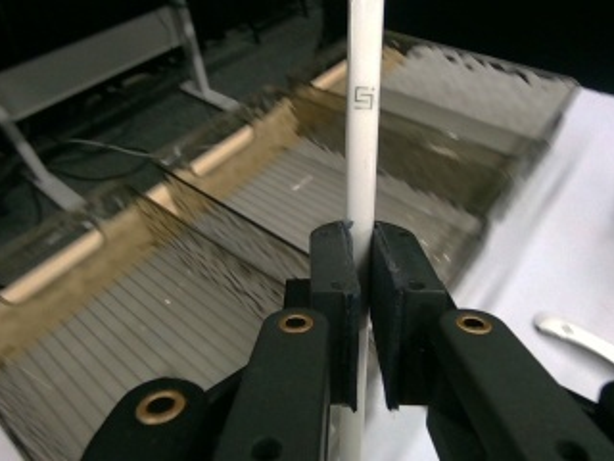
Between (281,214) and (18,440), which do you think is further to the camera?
(281,214)

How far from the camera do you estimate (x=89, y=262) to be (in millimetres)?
356

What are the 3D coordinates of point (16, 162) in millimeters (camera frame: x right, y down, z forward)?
(-1123, -263, 1641)

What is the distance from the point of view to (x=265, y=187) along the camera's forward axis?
1.448ft

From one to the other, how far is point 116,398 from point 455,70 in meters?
0.475

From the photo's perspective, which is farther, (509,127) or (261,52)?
(261,52)

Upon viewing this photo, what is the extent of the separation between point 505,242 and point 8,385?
0.411 meters

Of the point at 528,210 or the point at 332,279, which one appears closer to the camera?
the point at 332,279

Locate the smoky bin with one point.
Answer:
(480, 145)

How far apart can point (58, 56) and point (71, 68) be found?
52 millimetres

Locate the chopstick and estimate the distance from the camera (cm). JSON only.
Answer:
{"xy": [363, 116], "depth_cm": 9.7}

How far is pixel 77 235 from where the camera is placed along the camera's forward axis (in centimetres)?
34.2

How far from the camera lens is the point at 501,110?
46.8cm

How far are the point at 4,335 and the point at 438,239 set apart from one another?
1.190 feet

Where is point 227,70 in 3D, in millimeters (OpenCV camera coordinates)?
(-394, -794, 2076)

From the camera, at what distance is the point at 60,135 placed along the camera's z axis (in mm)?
1757

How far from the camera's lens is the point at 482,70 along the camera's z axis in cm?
46.2

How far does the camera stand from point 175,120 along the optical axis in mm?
1798

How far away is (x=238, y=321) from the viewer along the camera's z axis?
334 millimetres
